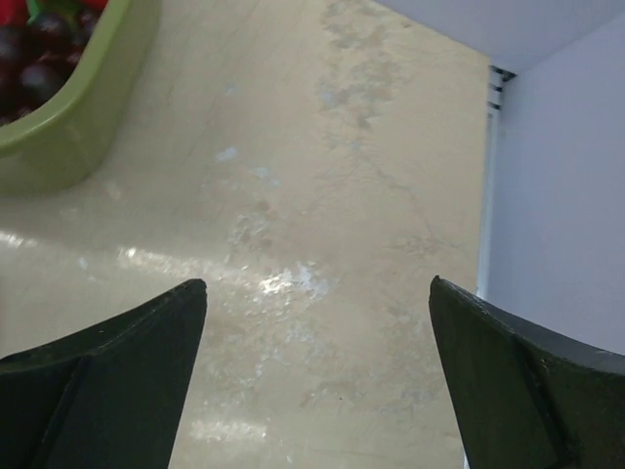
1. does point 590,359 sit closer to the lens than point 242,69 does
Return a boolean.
true
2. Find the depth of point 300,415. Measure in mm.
374
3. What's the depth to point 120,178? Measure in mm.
341
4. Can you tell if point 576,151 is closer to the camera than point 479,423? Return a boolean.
false
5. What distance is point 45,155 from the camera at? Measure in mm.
224
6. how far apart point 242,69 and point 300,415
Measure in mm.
355
